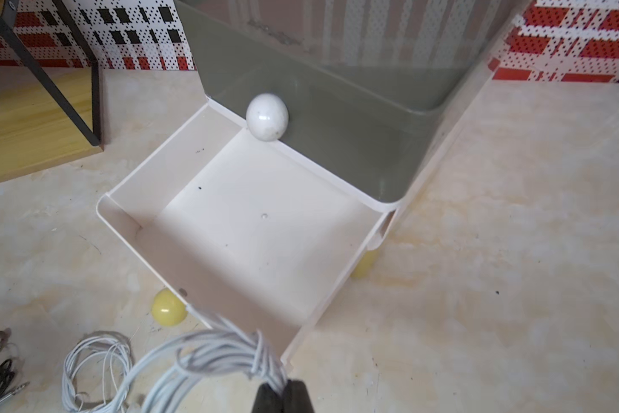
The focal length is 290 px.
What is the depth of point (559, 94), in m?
0.435
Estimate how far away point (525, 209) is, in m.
0.358
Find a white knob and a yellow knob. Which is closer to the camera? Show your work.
White knob: pixel (266, 115), depth ≈ 18.9 cm
Yellow knob: pixel (170, 313), depth ≈ 22.2 cm
Depths: 18.9 < 22.2
Closer to the camera: white knob
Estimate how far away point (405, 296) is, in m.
0.323
